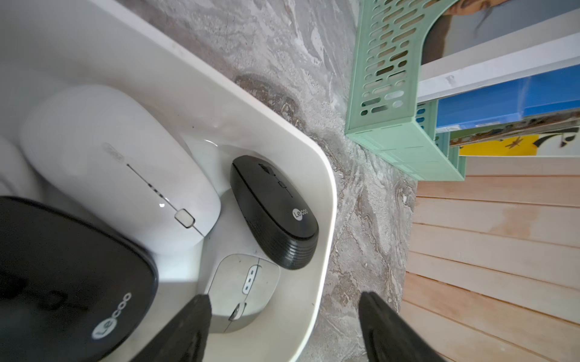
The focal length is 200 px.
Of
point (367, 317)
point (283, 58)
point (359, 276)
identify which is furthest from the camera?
point (359, 276)

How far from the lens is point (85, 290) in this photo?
0.311ft

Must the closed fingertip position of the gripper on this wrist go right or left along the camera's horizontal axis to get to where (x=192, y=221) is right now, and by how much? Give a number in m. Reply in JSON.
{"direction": "left", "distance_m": 0.063}

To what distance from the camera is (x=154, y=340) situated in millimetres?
65

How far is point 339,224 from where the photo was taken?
0.961 feet

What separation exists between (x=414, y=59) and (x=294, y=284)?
265 mm

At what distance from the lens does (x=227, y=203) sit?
0.164m

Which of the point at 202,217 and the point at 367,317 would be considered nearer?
the point at 367,317

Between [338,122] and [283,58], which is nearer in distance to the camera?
[283,58]

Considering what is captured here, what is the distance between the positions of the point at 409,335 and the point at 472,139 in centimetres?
40.6

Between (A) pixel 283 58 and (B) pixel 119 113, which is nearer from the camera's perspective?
(B) pixel 119 113

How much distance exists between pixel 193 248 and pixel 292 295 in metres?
0.091

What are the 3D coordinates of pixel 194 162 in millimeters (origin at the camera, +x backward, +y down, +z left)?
(-143, -15, 64)

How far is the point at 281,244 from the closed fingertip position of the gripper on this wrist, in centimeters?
4.5

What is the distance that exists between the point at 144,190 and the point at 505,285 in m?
0.623

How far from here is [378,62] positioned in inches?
10.50

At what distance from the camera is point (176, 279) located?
155 millimetres

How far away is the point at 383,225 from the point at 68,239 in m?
0.416

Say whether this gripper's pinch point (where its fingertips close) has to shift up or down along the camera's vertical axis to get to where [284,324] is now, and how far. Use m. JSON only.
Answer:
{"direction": "down", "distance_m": 0.056}

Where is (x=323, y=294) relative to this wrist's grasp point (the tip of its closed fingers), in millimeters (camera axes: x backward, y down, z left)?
(-182, 89, -52)

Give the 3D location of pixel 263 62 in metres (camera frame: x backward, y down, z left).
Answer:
(-0.199, -0.113, 0.021)

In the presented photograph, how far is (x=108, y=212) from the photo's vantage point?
0.113 metres

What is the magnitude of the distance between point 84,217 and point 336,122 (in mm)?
265

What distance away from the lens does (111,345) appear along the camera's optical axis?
0.106 meters

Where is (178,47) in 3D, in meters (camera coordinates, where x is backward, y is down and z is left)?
(-0.095, -0.060, 0.050)

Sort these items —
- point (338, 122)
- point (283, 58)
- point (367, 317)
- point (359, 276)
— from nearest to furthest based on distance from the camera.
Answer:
1. point (367, 317)
2. point (283, 58)
3. point (338, 122)
4. point (359, 276)

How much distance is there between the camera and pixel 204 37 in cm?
16.3
